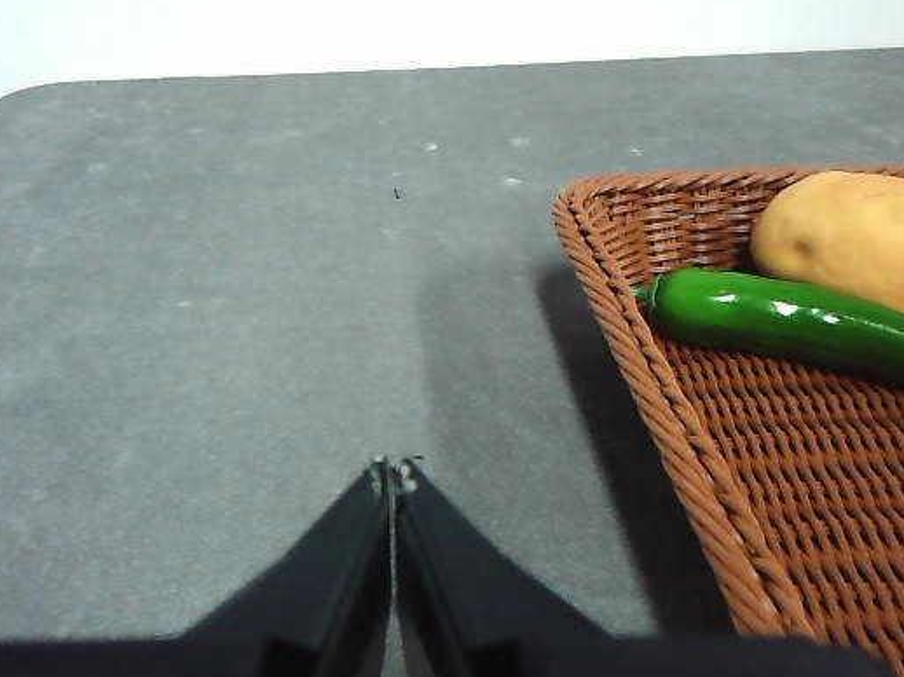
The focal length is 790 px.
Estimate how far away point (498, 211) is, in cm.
48.3
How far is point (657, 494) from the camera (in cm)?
28.7
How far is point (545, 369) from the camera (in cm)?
35.2
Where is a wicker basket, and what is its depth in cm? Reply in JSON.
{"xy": [641, 360], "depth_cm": 24.9}
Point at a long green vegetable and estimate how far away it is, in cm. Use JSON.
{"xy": [789, 323], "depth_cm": 31.8}
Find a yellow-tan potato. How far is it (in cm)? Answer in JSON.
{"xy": [850, 239], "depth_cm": 31.9}
